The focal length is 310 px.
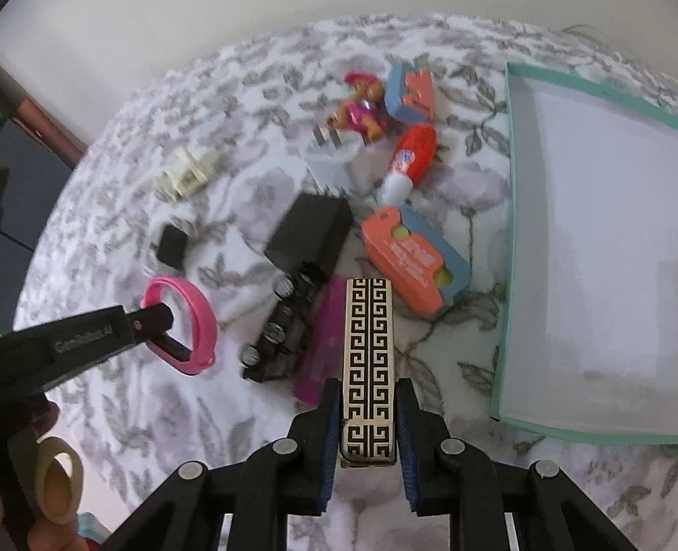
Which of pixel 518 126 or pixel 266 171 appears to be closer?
pixel 518 126

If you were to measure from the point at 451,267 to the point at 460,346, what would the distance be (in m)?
0.045

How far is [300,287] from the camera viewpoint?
18.3 centimetres

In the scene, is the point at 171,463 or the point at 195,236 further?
the point at 195,236

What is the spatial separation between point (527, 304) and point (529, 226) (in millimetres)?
53

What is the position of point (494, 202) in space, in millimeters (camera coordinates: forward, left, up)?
(191, -105, 52)

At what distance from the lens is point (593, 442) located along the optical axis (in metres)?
0.093

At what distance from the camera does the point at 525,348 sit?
5.88 inches

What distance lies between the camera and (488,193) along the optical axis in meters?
0.195

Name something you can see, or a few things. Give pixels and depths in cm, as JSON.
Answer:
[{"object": "pink wristband", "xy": [196, 313], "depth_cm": 15.9}, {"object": "teal-rimmed white tray", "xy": [511, 202], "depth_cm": 17.3}]

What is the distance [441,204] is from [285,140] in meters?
0.163

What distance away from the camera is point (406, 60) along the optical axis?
283 millimetres

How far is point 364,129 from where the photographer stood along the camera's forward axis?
9.33 inches

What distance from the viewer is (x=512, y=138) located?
174 mm

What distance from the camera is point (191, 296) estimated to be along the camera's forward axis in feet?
0.533

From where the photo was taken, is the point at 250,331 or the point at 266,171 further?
the point at 266,171

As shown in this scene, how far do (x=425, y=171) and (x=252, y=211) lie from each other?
0.141 metres

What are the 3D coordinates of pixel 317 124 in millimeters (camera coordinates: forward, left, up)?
(273, 22, 144)
